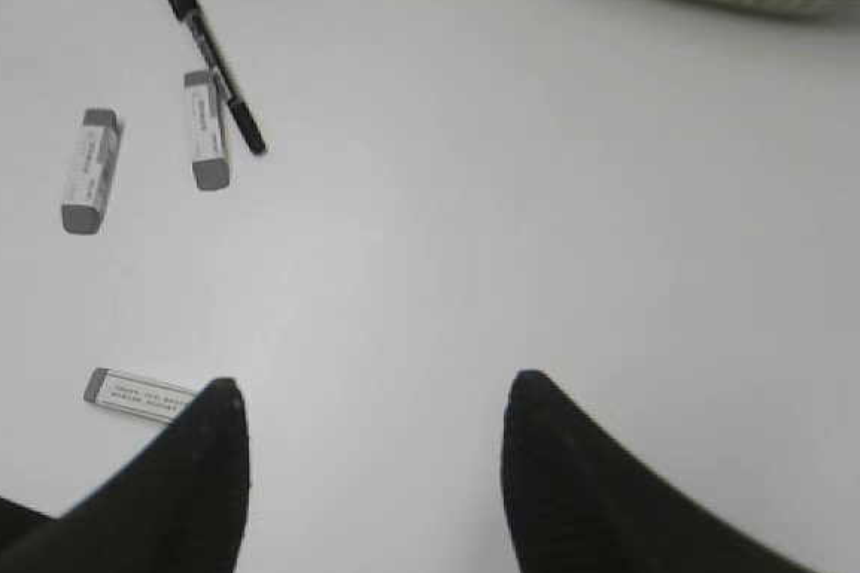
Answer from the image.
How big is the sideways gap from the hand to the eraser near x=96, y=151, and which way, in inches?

Around 5.2 inches to the left.

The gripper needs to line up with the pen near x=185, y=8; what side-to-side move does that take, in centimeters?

That's 9.7 centimeters to the left.

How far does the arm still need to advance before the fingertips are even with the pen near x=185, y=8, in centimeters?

Approx. 32.1 centimeters.

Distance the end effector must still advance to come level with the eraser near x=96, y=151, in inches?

About 9.9 inches along the axis.

